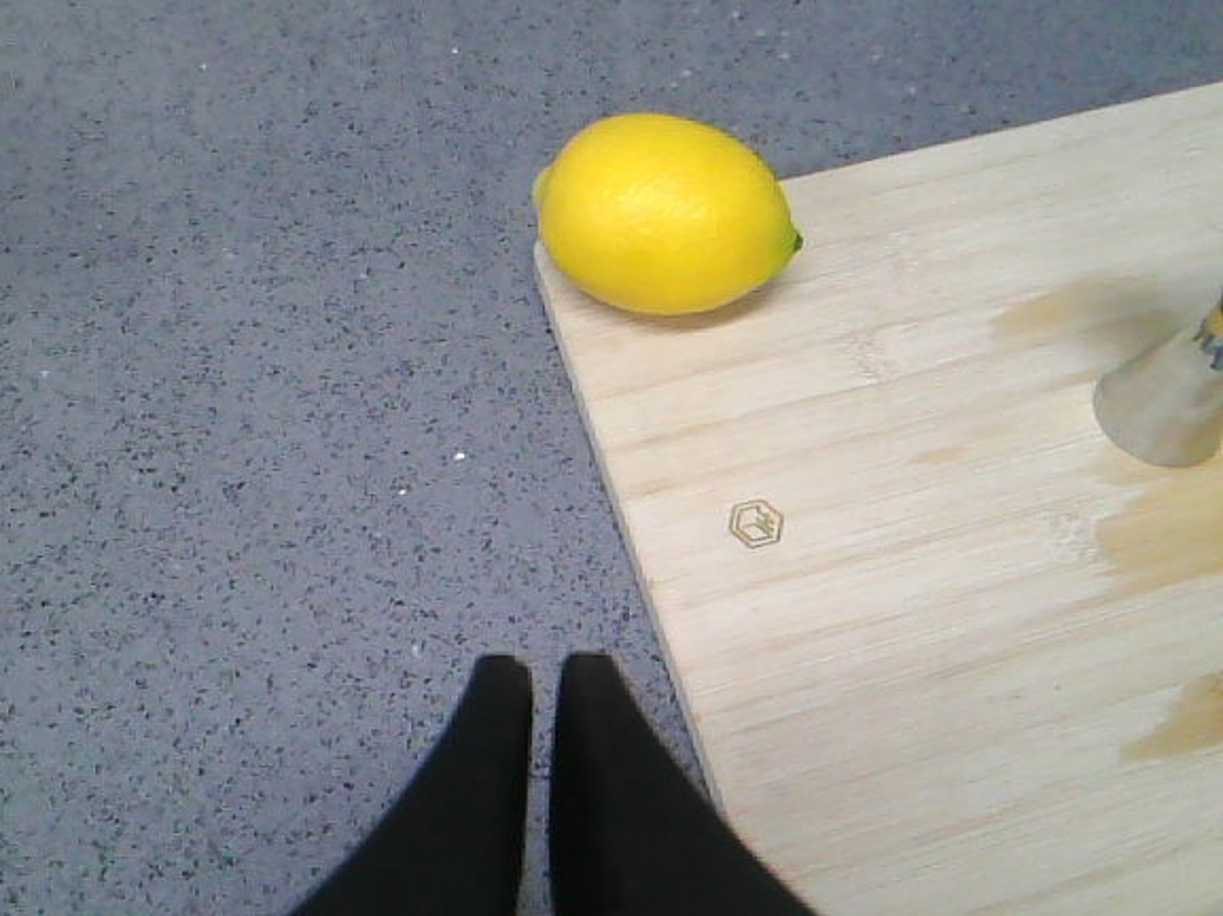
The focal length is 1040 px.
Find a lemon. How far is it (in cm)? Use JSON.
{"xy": [664, 219], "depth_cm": 32.9}
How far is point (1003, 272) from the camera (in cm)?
38.3
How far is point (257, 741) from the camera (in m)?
0.32
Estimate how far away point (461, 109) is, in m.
0.46
